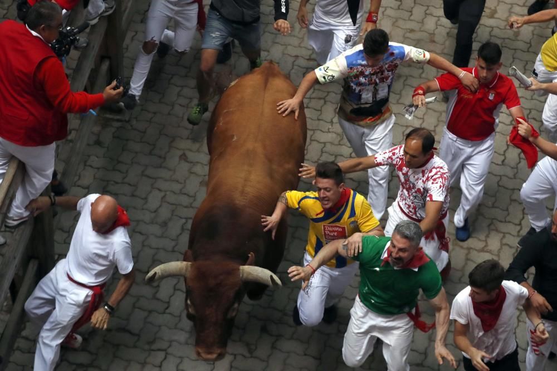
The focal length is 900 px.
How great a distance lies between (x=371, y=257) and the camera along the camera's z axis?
24.9 ft

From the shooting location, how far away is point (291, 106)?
9.52 meters

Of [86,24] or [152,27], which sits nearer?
[86,24]

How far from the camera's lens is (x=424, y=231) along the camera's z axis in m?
8.23

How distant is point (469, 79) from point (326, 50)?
2699 mm

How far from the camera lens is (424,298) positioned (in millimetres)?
9703

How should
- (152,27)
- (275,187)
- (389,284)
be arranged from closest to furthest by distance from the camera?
(389,284)
(275,187)
(152,27)

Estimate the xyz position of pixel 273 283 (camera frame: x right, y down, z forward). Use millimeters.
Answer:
(-42, 873, 7949)

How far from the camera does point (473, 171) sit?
9.72 metres

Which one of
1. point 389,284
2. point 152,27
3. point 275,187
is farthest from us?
point 152,27

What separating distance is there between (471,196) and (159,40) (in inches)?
168

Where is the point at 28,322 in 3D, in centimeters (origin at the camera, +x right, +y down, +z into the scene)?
(-257, 141, 921)

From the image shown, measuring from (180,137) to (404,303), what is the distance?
14.4 ft

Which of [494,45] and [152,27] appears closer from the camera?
[494,45]

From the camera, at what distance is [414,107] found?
29.7 feet

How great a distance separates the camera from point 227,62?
473 inches

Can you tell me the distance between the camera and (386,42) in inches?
351

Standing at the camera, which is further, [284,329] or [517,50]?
[517,50]

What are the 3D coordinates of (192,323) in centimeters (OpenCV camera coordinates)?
(-89, 142, 924)

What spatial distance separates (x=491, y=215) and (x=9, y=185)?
18.2 feet

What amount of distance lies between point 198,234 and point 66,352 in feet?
6.14

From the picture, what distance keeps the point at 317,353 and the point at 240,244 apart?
157 centimetres

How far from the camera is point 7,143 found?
309 inches
